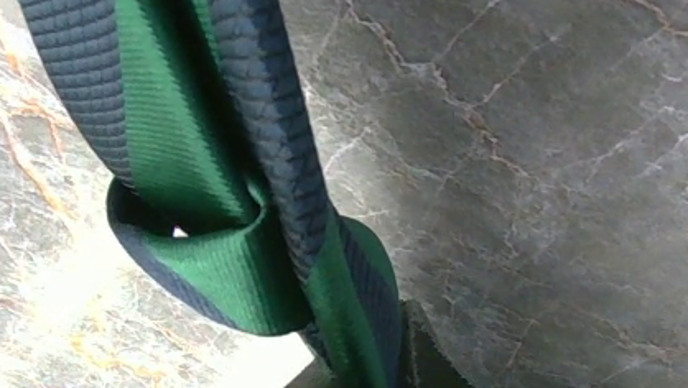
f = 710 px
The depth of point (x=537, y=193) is 136 millimetres.
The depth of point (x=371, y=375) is 93 millimetres.
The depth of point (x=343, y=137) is 136 millimetres.
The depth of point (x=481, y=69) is 123 millimetres.
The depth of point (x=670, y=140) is 124 millimetres.
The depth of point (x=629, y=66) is 117 millimetres.
